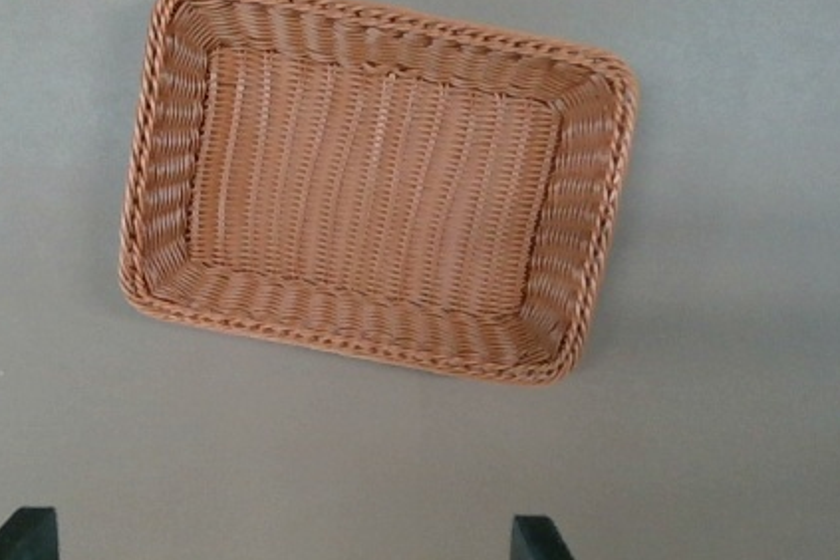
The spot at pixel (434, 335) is 3cm above the table.
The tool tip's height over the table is 46cm.
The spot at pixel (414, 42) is 4cm above the table.
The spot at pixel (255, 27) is 3cm above the table.
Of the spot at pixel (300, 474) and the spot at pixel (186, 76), the spot at pixel (300, 474) is lower.
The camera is 61cm above the table.
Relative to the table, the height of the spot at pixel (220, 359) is 0cm.
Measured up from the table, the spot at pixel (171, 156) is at 3cm.
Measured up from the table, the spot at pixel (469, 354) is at 5cm.
